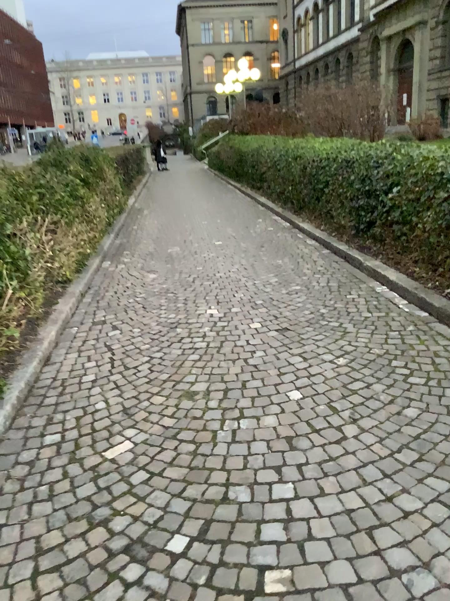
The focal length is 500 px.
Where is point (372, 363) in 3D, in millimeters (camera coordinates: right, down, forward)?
(955, 449, 3180)

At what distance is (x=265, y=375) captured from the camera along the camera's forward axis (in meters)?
3.16

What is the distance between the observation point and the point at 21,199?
14.2ft

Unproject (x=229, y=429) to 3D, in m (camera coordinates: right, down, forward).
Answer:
(0.03, 0.71, 2.61)

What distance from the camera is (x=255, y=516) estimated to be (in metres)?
1.98

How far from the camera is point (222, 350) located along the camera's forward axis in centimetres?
362

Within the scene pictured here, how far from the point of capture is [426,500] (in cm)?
199

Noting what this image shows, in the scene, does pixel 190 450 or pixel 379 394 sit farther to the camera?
pixel 379 394

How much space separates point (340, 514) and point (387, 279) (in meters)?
3.41

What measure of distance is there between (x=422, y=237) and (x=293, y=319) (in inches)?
67.2

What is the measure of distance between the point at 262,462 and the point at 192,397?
0.79 m

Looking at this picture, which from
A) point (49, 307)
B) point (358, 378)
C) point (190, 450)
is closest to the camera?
point (190, 450)

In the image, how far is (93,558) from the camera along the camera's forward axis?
185 centimetres

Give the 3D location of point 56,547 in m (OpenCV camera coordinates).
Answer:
(-0.65, 0.98, 1.92)

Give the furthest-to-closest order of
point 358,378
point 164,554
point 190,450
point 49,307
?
point 49,307 > point 358,378 > point 190,450 > point 164,554

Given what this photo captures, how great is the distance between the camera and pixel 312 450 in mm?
2365

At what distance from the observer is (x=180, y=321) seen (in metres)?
4.25

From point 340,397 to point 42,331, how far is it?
2.56 m

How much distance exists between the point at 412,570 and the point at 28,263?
3.50 metres

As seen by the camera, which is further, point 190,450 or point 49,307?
point 49,307

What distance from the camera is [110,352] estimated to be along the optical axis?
3.75 metres

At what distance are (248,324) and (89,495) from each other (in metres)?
2.12
